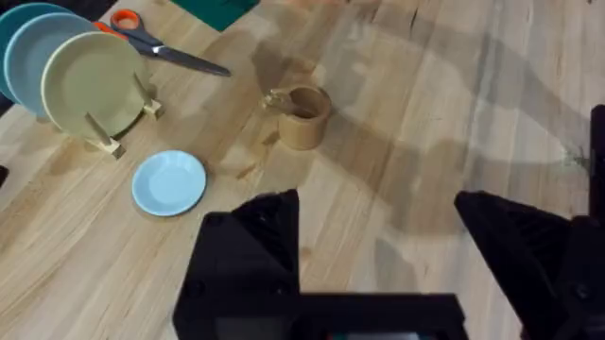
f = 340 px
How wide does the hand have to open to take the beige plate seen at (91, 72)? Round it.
I'd estimate 10 cm.
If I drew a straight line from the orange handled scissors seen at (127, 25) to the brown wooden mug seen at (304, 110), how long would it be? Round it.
About 29 cm, straight-line.
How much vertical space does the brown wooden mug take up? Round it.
It's 6 cm tall.
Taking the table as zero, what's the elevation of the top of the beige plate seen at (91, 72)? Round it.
It reaches 11 cm.
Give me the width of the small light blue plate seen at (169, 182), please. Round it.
Around 8 cm, I'd say.
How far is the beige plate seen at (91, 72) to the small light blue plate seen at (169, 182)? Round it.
I'd say 14 cm.
